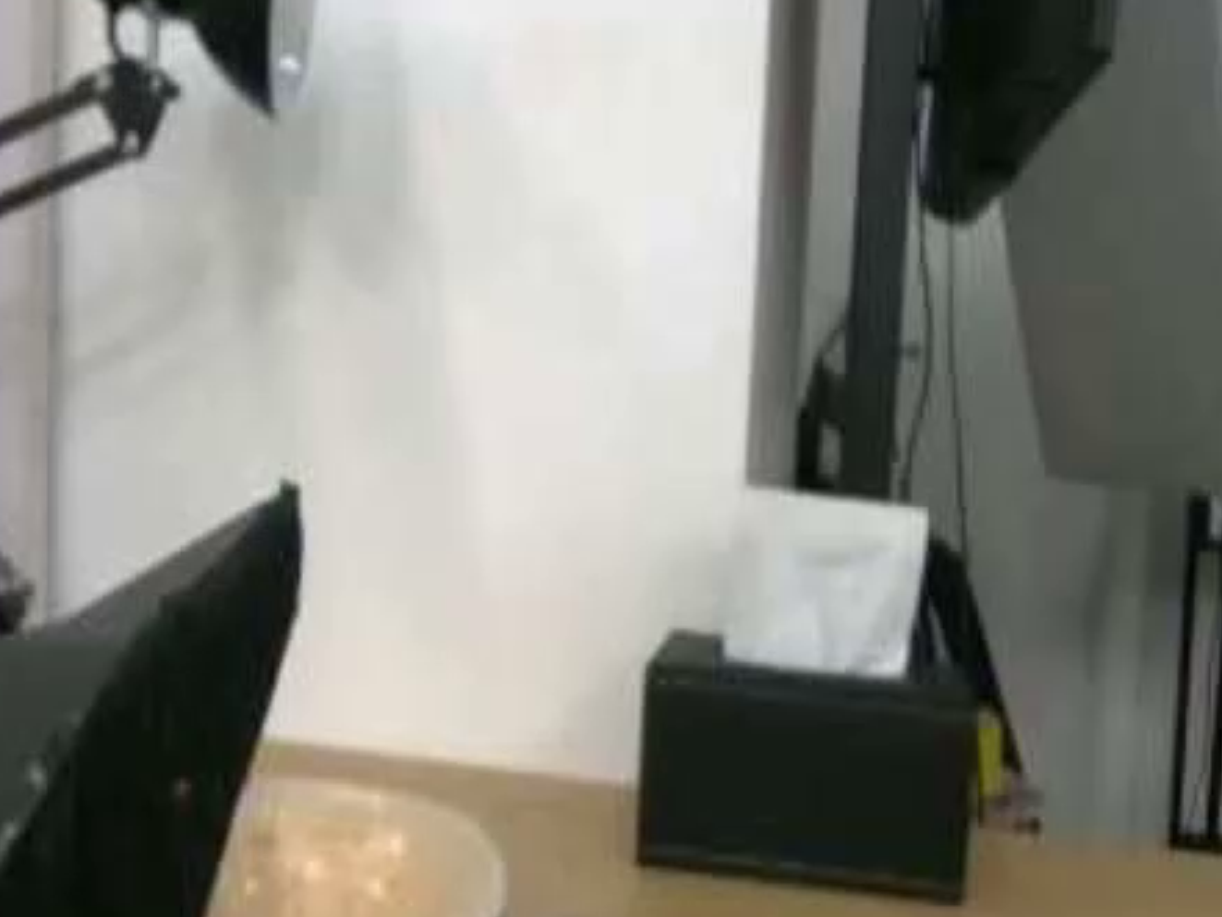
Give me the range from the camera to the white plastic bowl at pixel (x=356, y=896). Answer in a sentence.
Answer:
It's 595 mm away.
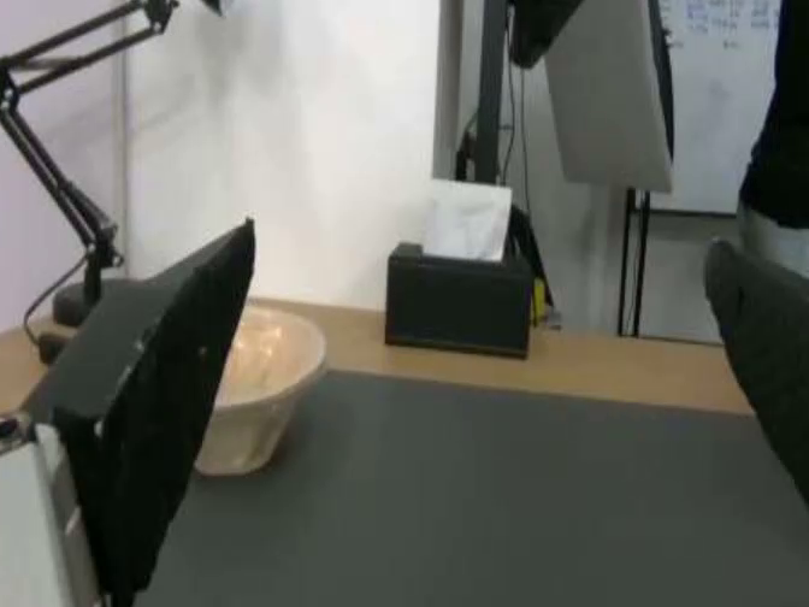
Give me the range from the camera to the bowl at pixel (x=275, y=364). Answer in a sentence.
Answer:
It's 583 mm away.
